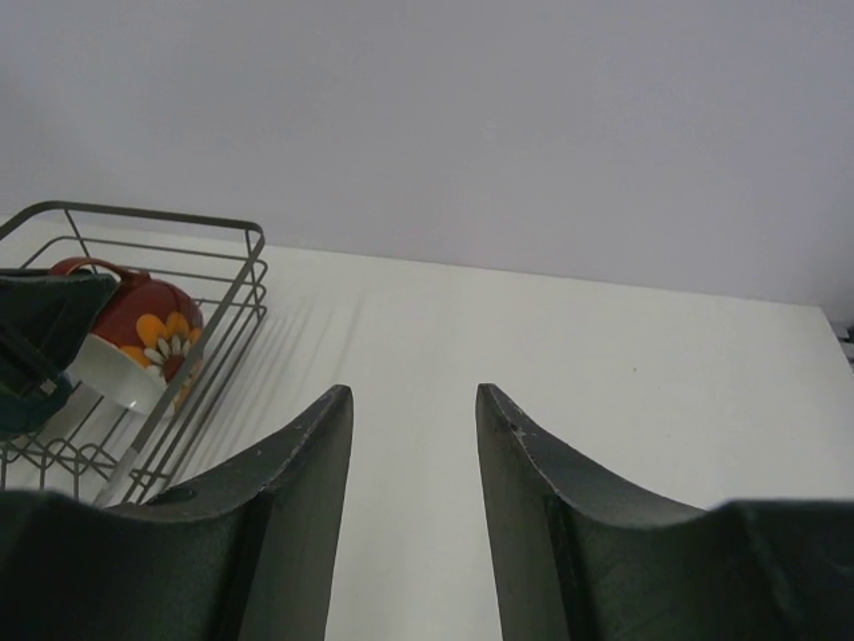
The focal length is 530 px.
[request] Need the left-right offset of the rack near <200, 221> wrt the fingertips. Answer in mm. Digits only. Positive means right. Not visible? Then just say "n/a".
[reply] -207
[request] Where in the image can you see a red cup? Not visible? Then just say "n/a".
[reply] <140, 334>
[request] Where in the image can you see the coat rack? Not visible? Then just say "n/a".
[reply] n/a
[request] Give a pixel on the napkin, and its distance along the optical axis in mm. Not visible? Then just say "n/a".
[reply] n/a
